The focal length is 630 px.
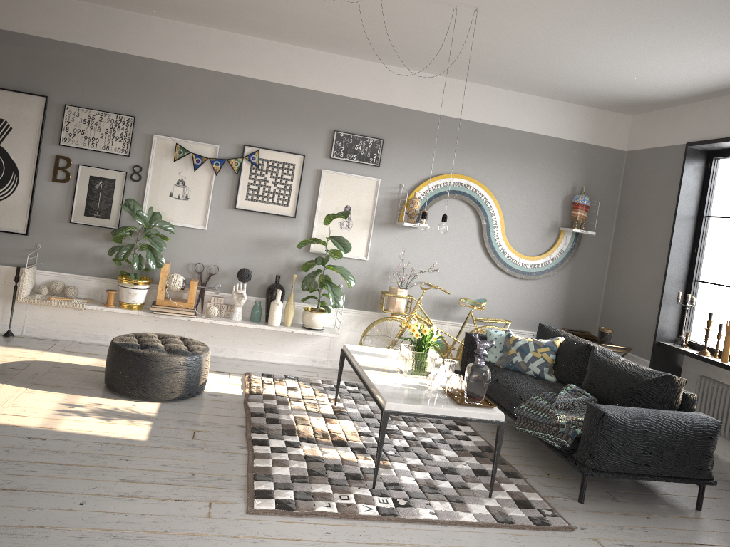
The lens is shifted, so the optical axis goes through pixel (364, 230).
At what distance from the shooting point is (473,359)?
565 cm

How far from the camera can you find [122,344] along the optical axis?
447cm

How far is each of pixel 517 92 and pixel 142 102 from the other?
3.63 metres

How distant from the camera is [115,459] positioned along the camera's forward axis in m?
3.40

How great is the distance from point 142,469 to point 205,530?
2.27ft

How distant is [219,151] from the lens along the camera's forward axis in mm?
5852

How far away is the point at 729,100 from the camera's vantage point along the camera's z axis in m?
5.33

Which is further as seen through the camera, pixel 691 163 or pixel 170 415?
pixel 691 163

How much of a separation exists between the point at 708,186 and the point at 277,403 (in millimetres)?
4235

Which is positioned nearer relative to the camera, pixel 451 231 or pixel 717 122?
pixel 717 122

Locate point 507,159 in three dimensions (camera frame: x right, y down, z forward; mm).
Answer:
(1454, -718, 6415)

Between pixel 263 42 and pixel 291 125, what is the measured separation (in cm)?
81

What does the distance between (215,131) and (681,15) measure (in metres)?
3.89

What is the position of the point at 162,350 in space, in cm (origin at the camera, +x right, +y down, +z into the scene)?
(-144, 85, 447)

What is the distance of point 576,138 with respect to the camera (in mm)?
6553

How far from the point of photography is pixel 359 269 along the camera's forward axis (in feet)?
20.2

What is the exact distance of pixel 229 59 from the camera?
19.1 feet

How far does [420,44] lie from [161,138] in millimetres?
2467

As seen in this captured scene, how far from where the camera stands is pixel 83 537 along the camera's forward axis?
2.62m

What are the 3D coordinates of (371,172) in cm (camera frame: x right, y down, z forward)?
(6, -56, 614)

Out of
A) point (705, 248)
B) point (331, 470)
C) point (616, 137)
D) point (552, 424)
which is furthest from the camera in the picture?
point (616, 137)

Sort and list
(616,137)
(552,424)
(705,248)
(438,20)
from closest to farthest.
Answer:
1. (552,424)
2. (438,20)
3. (705,248)
4. (616,137)

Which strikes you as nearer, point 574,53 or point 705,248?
point 574,53
